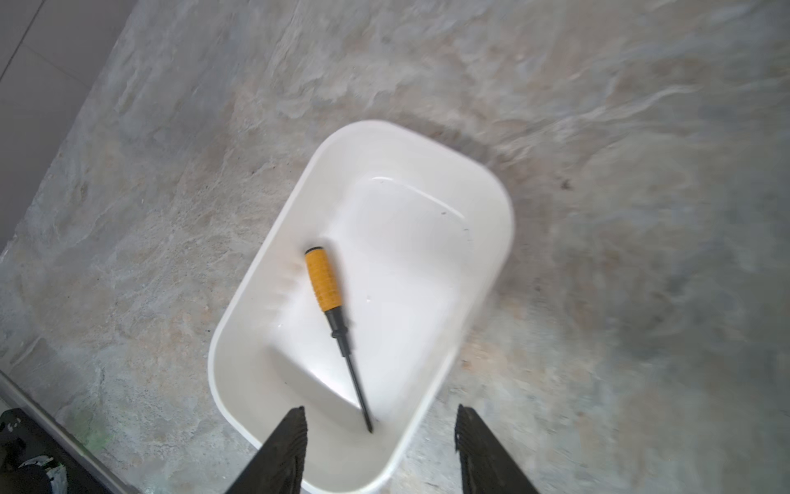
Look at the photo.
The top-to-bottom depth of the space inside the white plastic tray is 5.6 cm.
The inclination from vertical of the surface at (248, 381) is 17 degrees.
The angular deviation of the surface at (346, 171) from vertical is 12 degrees.
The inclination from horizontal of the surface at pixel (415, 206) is 2 degrees.
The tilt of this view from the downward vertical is 15 degrees.
